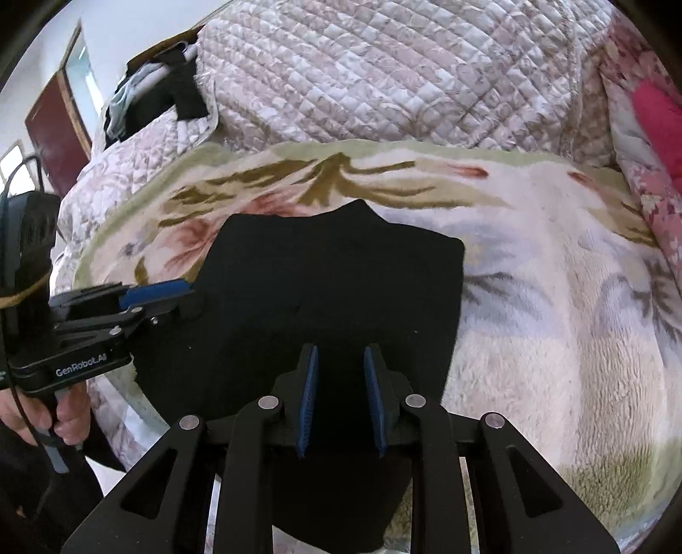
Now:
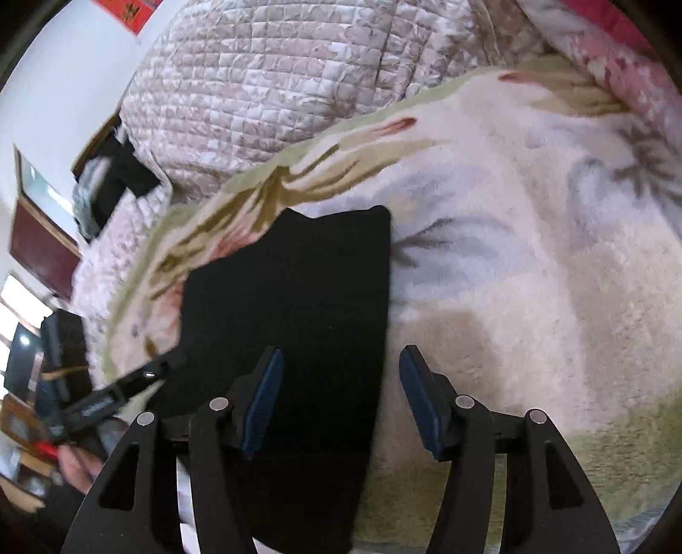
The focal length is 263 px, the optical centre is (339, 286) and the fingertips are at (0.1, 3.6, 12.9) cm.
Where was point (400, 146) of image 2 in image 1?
[475, 193]
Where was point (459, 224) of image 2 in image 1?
[517, 284]
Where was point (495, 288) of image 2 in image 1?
[537, 343]
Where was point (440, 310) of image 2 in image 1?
[495, 345]
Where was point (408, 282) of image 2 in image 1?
[471, 314]
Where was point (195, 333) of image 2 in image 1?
[219, 284]
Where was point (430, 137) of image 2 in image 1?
[502, 197]
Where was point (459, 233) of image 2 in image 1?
[517, 291]
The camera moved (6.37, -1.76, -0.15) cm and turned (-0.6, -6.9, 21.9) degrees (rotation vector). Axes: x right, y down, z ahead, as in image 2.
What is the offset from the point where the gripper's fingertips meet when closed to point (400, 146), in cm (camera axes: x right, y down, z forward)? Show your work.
Match in image 1: (475, 193)
Lens distortion: too large to triangulate
Estimated depth ≈ 21.8 cm
Right of the camera ≈ 5.7 cm
Down from the camera ≈ -13.1 cm
From the fingertips = (right, down, depth) − fingertips = (5.7, -13.1, 21.8) − (0.1, 3.6, 12.9) = (5.6, -16.7, 8.9) cm
Between the fingers? no
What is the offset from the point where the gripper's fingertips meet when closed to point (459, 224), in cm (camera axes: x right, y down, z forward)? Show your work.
Match in image 1: (517, 284)
Lens distortion: too large to triangulate
Estimated depth ≈ 14.4 cm
Right of the camera ≈ 7.2 cm
Down from the camera ≈ -3.7 cm
From the fingertips = (right, down, depth) − fingertips = (7.2, -3.7, 14.4) − (0.1, 3.6, 12.9) = (7.1, -7.3, 1.5) cm
Between the fingers? no
